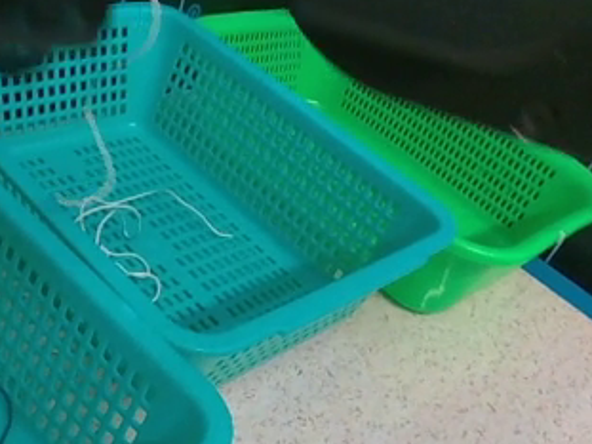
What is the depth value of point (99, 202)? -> It's roughly 58.5cm from the lens.
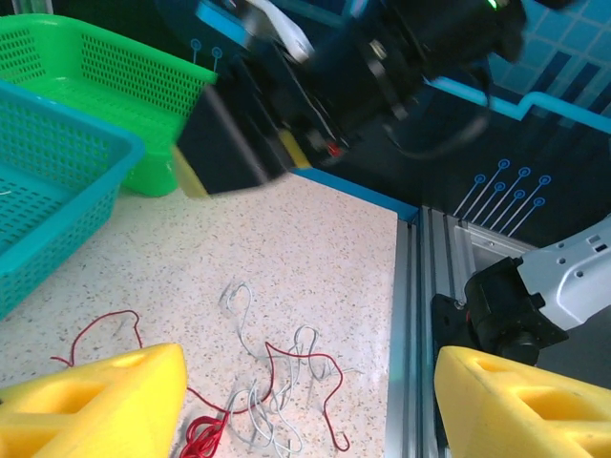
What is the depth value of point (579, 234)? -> It's roughly 33.2cm from the lens.
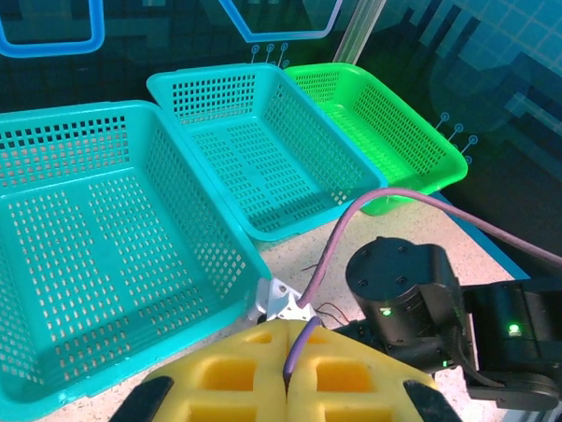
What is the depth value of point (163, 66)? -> It's roughly 59.5cm from the lens.
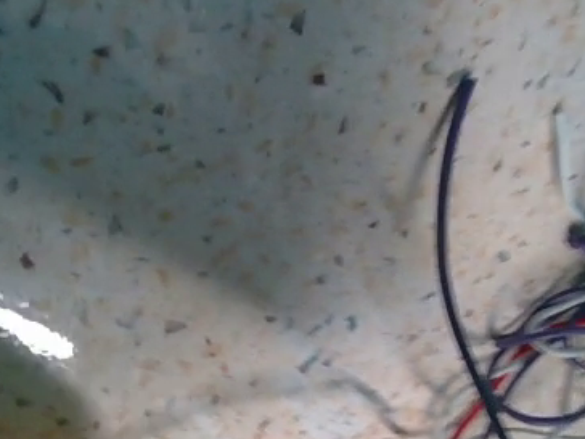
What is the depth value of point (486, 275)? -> It's roughly 13.2cm from the lens.
